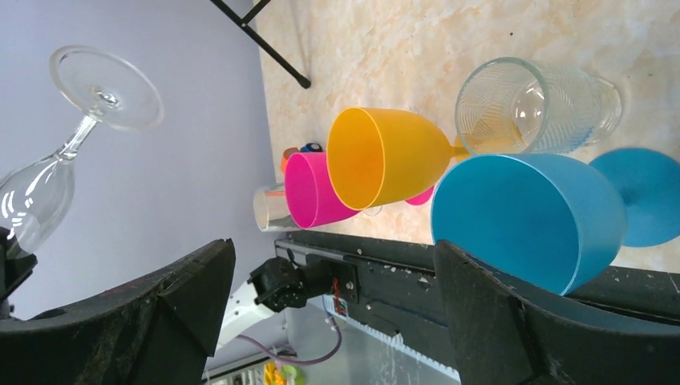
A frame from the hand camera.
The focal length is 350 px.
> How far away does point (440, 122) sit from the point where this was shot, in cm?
40.9 centimetres
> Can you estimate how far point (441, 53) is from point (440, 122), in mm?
78 millimetres
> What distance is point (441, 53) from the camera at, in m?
0.395 metres
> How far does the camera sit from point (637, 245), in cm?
25.7 centimetres
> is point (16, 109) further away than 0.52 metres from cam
yes
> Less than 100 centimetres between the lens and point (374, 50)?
yes
